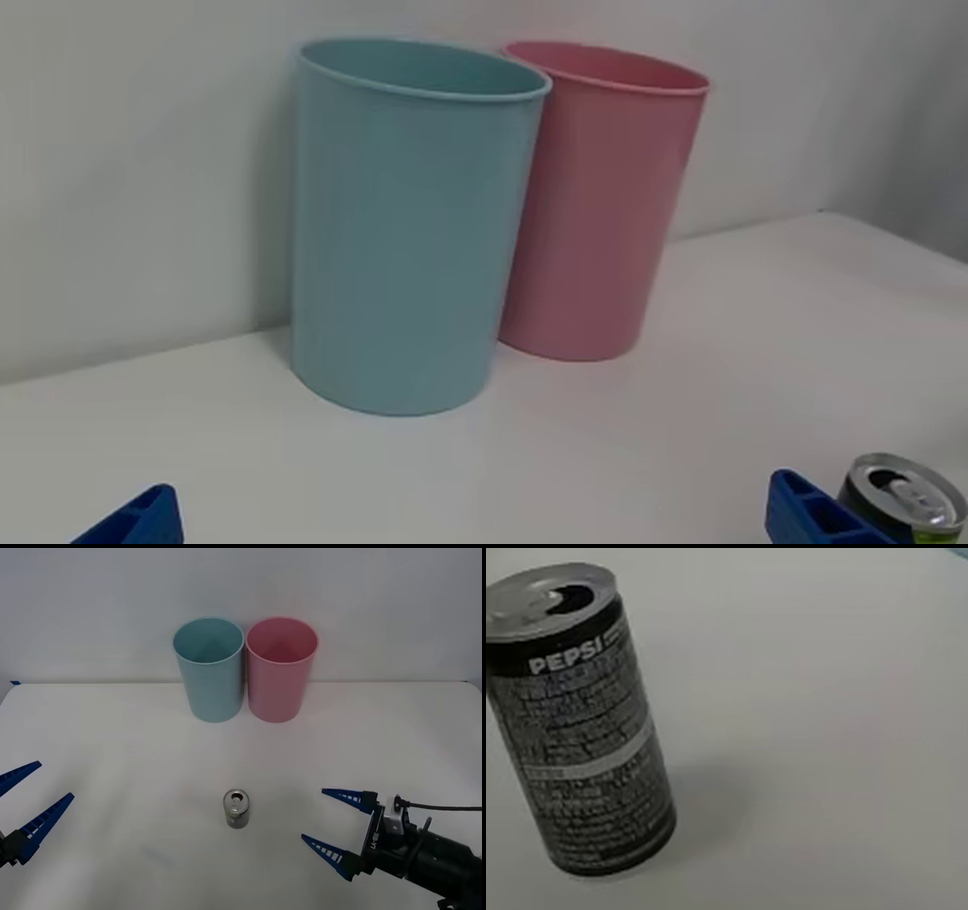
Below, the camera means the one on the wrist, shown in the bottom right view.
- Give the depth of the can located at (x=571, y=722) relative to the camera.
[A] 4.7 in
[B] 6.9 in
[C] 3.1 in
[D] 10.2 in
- D
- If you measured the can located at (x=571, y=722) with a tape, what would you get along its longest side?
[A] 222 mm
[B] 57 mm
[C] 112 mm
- C
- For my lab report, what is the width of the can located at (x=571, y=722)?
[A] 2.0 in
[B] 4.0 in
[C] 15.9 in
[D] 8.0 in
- A
